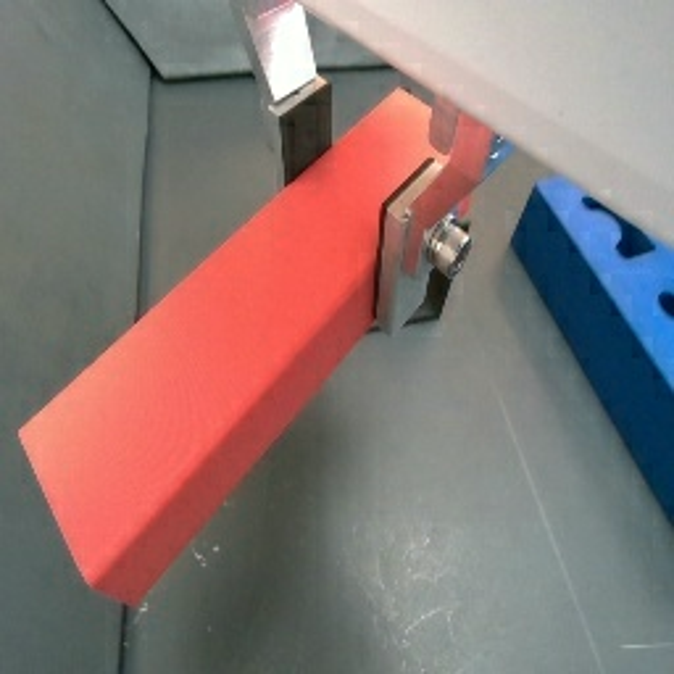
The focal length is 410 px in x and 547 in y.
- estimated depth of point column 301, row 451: 11 inches
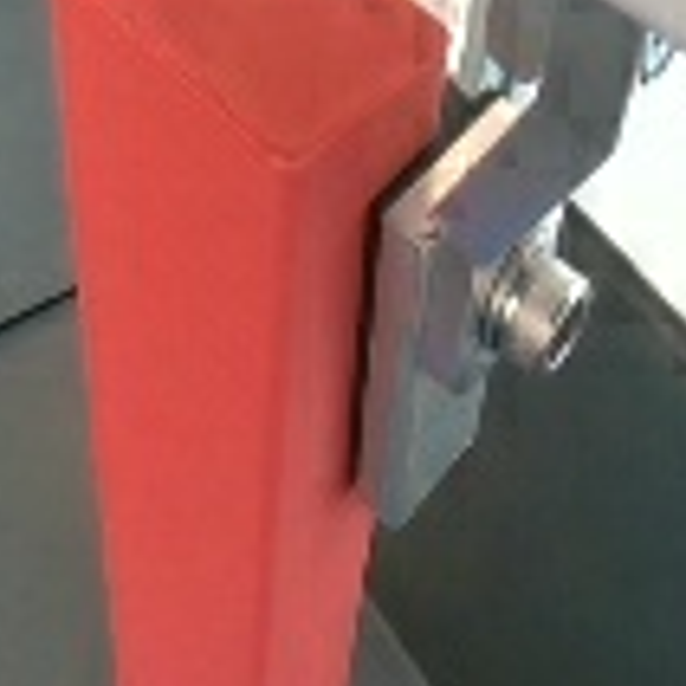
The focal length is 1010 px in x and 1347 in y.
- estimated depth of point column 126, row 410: 6 inches
